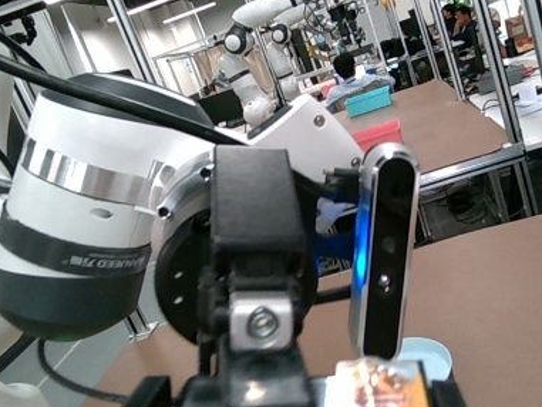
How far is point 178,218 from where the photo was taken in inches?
9.88

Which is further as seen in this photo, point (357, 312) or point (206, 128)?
point (206, 128)

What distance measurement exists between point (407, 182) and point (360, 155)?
0.258ft

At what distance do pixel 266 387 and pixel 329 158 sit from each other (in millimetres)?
154

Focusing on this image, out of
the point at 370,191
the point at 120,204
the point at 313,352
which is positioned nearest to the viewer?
the point at 370,191

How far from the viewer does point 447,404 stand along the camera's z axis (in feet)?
0.432

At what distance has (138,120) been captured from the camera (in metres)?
0.320

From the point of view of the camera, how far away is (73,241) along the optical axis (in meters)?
0.336

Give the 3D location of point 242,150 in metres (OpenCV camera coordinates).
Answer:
(-0.010, -0.020, 0.214)

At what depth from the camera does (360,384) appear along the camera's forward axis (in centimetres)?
14.5

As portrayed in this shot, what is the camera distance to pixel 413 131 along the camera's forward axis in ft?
8.631

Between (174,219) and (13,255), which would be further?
(13,255)

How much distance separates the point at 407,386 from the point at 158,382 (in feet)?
0.219

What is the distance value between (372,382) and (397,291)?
0.079m

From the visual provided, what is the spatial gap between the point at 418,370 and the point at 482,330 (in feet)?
2.785

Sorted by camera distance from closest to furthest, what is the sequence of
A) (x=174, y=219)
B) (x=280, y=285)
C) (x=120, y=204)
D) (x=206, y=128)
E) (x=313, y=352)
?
(x=280, y=285)
(x=174, y=219)
(x=206, y=128)
(x=120, y=204)
(x=313, y=352)

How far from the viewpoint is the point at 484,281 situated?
3.490ft

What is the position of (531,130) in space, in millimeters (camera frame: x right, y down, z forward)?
(969, -274, 1948)

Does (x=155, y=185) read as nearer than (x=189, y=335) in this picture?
No

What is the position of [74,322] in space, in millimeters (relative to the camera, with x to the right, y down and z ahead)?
(-118, 72, 350)

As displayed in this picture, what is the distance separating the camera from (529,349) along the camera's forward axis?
2.693 ft

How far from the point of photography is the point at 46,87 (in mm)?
323

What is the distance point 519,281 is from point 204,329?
97.8 cm
